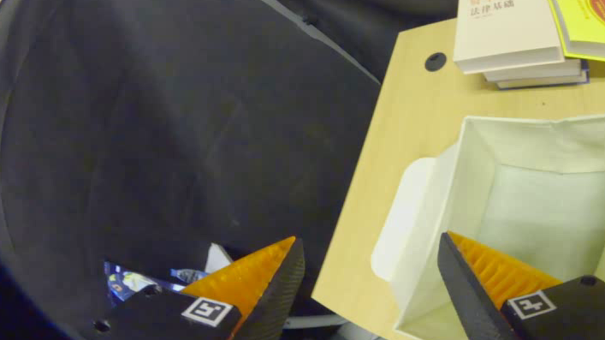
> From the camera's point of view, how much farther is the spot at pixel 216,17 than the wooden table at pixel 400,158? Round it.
It's 19 cm deeper.
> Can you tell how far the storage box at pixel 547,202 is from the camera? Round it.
26 cm from the camera.
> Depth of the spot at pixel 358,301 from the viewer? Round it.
52 cm or so.
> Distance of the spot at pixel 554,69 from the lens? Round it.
The camera is 23 cm from the spot at pixel 554,69.
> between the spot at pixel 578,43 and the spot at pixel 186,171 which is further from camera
It's the spot at pixel 186,171.
